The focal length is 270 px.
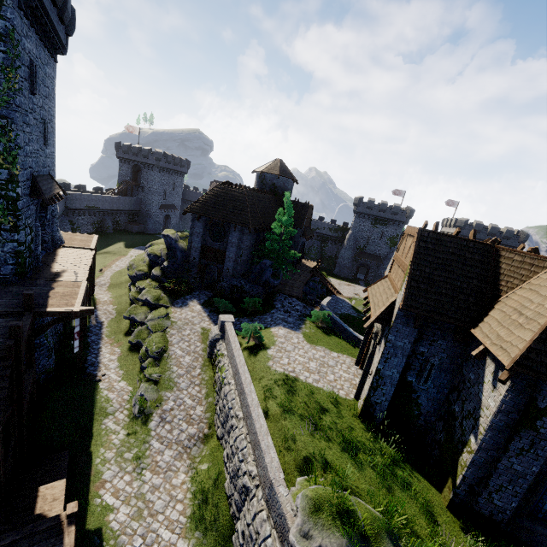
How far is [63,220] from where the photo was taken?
44.4 m

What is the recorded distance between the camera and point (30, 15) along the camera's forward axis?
549 inches

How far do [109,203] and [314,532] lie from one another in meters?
58.8

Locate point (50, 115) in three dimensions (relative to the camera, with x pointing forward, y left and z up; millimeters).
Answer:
(19156, 15594, 11045)

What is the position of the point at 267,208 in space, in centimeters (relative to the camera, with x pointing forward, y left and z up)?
(3133, 73, 749)

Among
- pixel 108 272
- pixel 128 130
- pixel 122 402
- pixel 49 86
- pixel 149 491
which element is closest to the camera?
pixel 149 491

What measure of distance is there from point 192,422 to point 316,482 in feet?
29.2

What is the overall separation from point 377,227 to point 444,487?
173 feet

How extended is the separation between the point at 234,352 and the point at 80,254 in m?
15.4

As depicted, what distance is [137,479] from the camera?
492 inches

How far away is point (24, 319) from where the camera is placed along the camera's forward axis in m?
12.1

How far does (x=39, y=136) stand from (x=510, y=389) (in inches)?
1031

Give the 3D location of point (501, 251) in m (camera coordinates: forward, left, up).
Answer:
(11.26, -9.38, 0.90)

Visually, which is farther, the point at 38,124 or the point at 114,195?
the point at 114,195

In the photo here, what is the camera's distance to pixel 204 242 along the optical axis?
1074 inches

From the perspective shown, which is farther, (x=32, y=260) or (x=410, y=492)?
(x=32, y=260)

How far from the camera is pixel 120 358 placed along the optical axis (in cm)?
1969

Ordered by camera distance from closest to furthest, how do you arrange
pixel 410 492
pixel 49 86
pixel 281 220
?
pixel 410 492 → pixel 49 86 → pixel 281 220

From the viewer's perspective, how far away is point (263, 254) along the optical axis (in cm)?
2827

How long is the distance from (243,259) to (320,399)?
16.2m

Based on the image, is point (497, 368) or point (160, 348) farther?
point (160, 348)

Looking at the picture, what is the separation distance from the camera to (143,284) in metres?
26.3

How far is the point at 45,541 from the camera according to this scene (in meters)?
7.71
